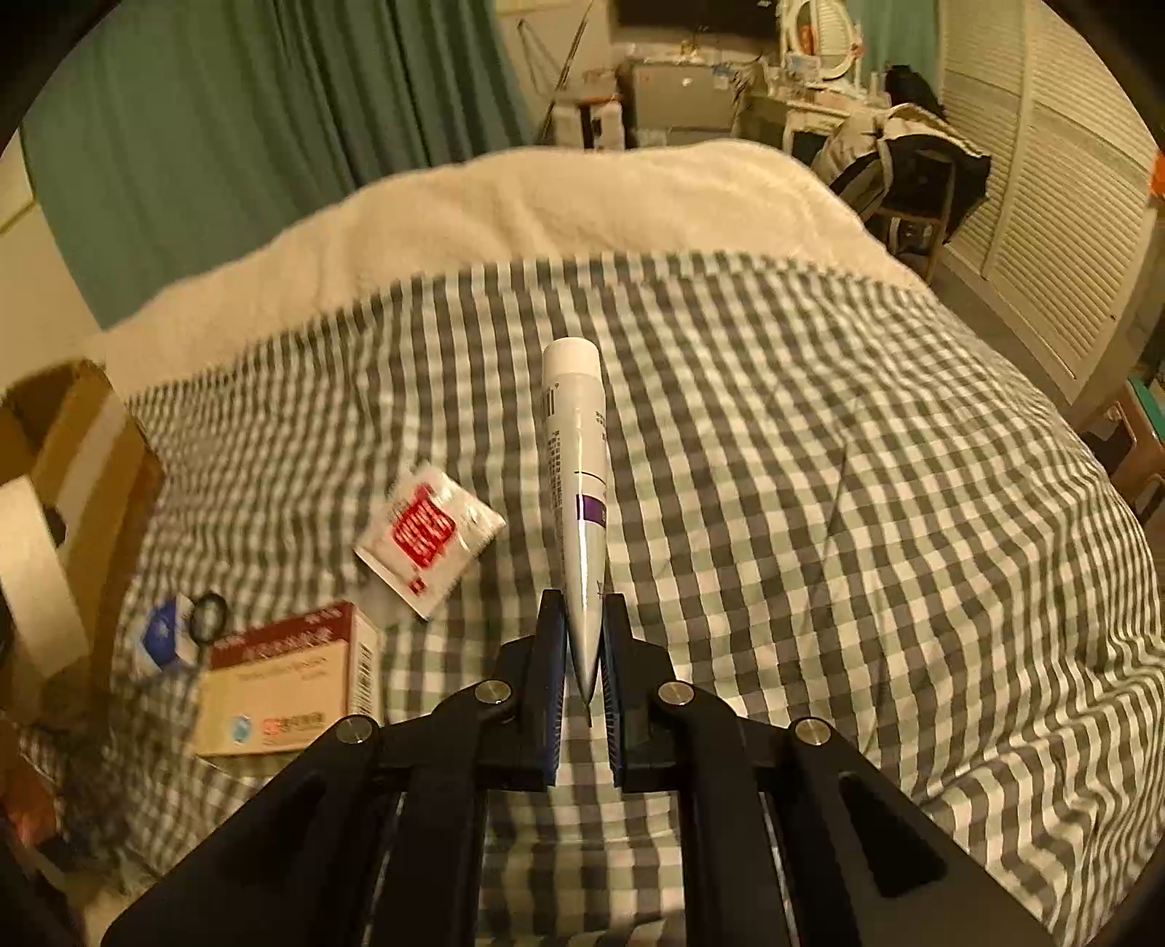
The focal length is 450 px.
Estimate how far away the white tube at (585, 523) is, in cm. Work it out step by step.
True span ≈ 1.3 cm
Edge pixels: (555, 525), (606, 522)
Span in pixels = √((606 − 555)² + (525 − 522)²) = 51 px
Depth = focal length × true span / span in pixels = 450 × 1.3 / 51 = 11.5 cm
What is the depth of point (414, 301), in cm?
28.4
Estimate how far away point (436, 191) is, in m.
0.364
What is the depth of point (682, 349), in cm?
26.2
